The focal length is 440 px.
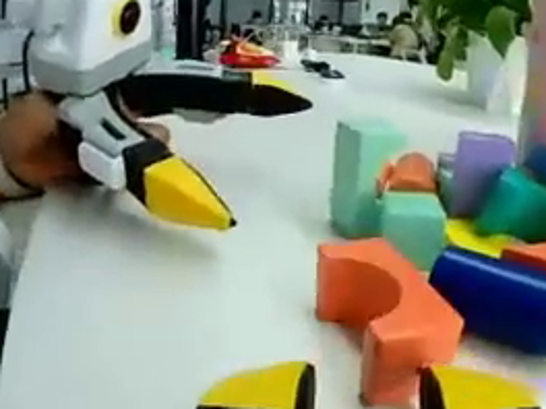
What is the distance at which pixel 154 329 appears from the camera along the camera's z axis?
163 millimetres

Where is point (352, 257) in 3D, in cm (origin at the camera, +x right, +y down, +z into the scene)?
(2.9, 1.9, 15.5)

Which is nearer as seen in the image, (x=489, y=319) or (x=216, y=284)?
(x=489, y=319)

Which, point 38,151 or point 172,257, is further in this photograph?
point 38,151

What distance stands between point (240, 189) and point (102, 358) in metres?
0.18

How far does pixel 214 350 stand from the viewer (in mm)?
153

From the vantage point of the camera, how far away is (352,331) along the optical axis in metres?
0.16

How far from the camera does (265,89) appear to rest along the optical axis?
315mm

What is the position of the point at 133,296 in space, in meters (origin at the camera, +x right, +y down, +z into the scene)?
(-0.063, 0.041, 0.183)

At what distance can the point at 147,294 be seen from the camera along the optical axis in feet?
0.60

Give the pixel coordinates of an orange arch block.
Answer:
(387, 308)

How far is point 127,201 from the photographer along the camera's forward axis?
280 mm

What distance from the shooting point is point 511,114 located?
60.5 cm

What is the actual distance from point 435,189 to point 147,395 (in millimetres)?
190

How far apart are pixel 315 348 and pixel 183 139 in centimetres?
31.1

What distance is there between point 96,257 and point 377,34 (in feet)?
20.49

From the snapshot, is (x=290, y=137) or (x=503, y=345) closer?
(x=503, y=345)

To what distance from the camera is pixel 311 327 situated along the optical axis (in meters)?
0.17
